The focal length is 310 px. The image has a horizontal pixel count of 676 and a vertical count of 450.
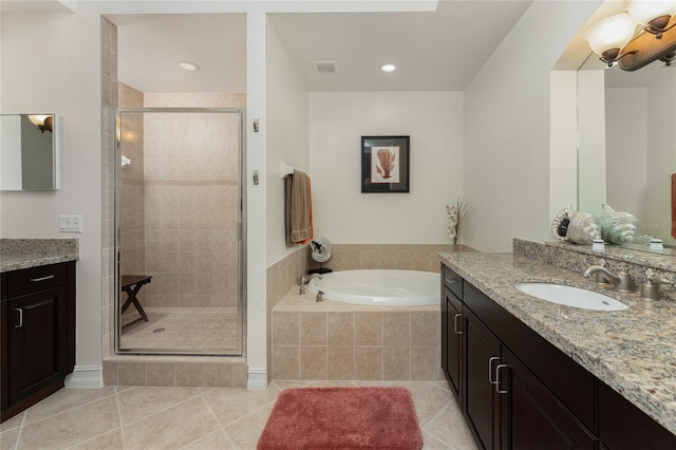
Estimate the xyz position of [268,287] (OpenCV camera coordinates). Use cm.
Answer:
(-47, 43, 209)

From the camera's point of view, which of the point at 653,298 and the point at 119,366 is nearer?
the point at 653,298

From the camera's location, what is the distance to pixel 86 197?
2.05 metres

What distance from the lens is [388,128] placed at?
3375mm

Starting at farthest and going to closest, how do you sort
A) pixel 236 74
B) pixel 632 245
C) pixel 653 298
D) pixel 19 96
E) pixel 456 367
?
pixel 236 74 > pixel 19 96 > pixel 456 367 > pixel 632 245 > pixel 653 298

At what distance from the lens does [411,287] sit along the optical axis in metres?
3.16

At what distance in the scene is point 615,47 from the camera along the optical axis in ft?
4.69

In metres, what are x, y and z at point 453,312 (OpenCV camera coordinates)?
(0.67, 0.51, 1.78)

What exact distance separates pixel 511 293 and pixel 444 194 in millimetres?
2406

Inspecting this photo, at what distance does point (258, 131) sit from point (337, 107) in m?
1.59

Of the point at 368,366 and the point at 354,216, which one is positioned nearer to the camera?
the point at 368,366

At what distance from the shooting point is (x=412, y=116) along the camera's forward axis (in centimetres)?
336

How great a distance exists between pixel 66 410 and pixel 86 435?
0.36m

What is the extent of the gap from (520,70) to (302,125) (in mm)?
1912

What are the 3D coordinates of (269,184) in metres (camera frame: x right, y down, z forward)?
(-0.48, -0.29, 2.16)

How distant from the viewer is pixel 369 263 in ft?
11.1

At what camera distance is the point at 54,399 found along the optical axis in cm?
191

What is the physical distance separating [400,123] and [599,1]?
6.65 feet

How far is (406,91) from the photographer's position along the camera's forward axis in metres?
3.33

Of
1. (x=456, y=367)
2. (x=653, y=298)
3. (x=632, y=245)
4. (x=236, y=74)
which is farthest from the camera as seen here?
(x=236, y=74)

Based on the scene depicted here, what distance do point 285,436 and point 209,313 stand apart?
124cm

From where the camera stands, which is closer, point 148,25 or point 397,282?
point 148,25

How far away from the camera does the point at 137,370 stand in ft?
6.77
